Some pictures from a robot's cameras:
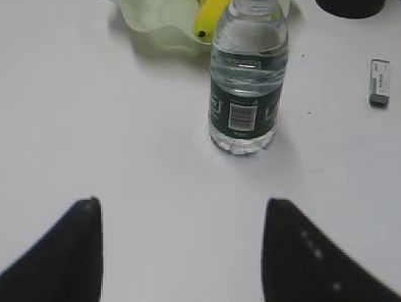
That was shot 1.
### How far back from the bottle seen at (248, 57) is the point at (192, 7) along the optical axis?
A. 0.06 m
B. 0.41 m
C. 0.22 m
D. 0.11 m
C.

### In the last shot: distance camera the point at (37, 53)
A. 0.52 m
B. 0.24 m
A.

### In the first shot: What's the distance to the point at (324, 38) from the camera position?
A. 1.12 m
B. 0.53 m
B.

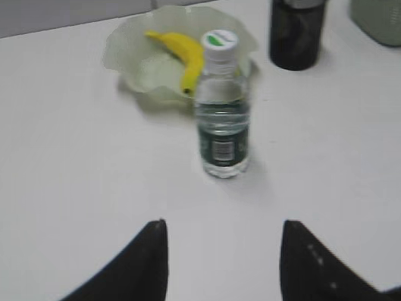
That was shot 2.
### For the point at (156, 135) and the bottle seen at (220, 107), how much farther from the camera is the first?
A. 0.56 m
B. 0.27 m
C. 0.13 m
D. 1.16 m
C.

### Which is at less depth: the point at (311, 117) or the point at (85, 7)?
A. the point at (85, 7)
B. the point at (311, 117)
B.

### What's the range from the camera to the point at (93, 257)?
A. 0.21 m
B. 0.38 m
B.

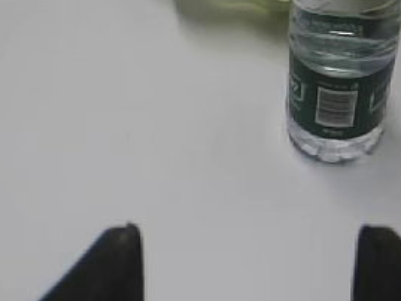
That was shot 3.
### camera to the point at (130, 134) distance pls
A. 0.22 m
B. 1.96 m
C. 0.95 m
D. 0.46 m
D.

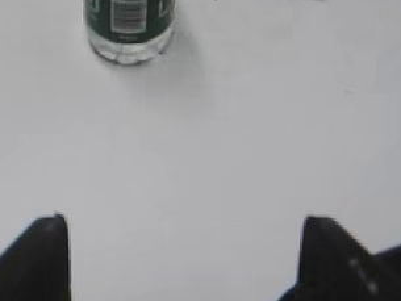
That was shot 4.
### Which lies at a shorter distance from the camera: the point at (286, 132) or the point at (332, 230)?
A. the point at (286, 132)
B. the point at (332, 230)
B.

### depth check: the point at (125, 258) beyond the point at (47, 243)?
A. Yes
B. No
A.

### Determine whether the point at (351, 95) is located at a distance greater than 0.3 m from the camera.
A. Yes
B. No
A.

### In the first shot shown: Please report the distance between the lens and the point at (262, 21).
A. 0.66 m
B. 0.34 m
B.

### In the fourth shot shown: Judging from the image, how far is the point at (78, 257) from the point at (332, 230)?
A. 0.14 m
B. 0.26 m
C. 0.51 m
B.

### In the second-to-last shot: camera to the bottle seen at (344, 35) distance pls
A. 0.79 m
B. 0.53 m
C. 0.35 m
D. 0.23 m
C.

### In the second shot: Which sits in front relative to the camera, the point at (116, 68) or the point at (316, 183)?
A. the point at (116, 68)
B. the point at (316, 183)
B.

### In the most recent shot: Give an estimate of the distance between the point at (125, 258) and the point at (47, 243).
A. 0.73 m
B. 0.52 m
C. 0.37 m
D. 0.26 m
D.

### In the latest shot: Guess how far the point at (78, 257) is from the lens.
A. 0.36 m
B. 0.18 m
A.

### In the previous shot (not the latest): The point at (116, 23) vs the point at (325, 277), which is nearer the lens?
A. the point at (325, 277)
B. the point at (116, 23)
A.

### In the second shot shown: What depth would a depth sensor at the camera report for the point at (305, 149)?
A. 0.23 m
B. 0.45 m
B.

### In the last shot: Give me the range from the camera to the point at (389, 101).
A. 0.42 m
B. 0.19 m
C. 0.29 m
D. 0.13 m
A.

